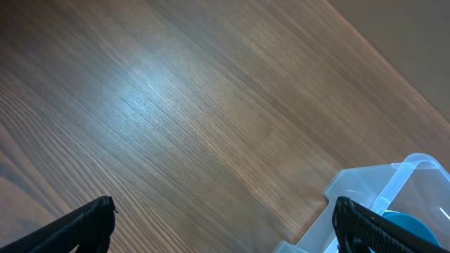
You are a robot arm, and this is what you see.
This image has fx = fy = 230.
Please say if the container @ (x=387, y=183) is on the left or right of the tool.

Right.

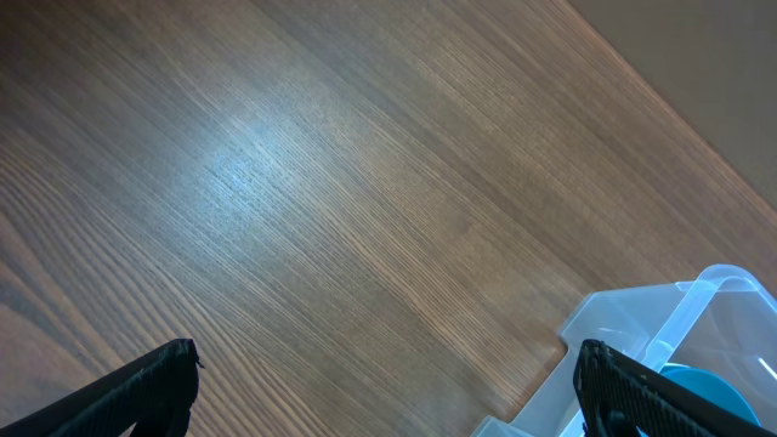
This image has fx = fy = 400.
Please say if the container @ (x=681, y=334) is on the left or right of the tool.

Right.

